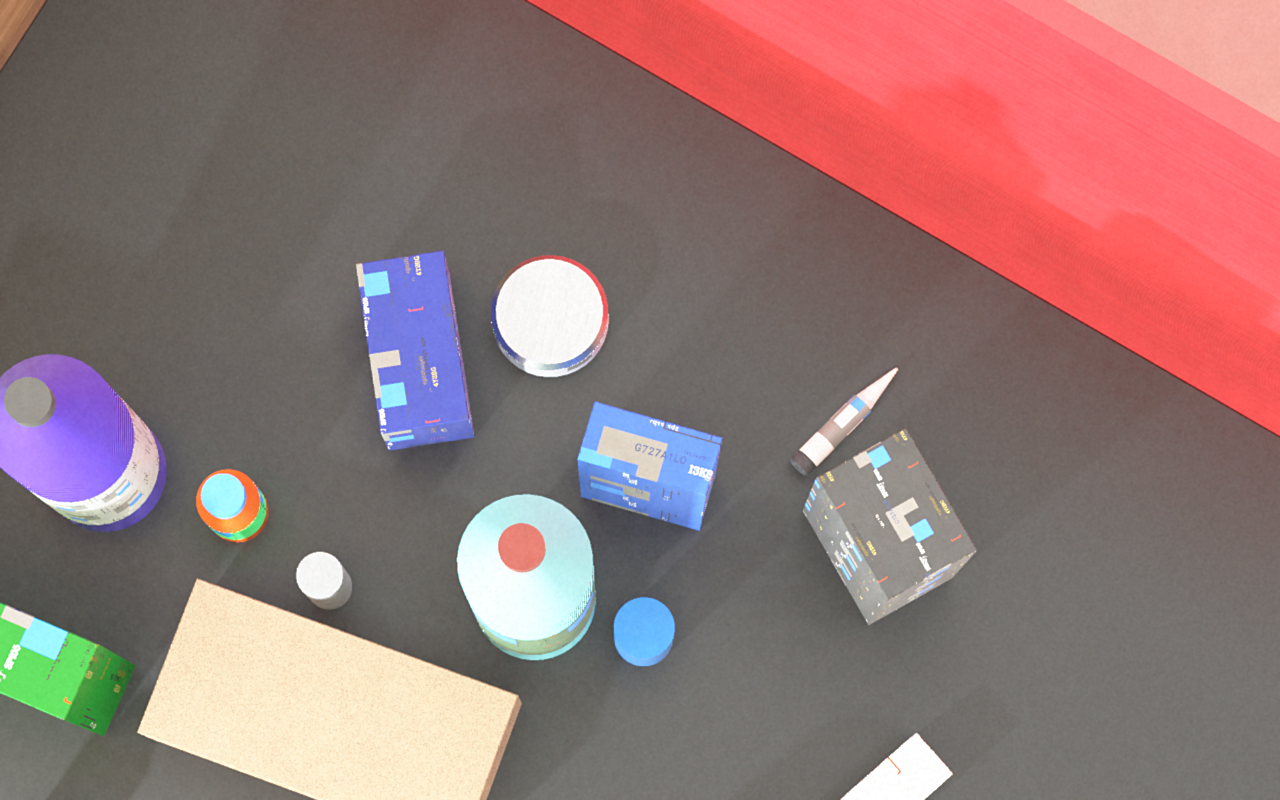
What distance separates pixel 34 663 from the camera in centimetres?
214.2

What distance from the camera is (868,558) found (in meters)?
2.154

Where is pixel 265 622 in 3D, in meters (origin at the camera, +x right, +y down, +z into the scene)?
(-0.261, 0.155, 2.232)

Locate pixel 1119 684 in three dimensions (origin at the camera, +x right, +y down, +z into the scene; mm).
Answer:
(345, 205, 2310)

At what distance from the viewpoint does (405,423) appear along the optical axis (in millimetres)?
2257

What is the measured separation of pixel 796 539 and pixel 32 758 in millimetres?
571

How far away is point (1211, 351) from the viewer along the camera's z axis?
2538 millimetres

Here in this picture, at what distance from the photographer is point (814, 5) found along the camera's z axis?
2283 mm

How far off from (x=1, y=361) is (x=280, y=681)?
0.334 meters

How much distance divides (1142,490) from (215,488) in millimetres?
669

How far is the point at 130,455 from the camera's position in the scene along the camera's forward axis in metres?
2.173

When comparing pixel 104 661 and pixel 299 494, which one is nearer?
pixel 104 661

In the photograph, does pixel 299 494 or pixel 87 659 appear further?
pixel 299 494

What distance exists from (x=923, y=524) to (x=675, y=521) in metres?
0.228

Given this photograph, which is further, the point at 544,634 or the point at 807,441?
the point at 807,441

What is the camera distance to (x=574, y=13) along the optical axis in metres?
2.671

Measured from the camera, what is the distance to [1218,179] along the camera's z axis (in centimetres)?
214.0
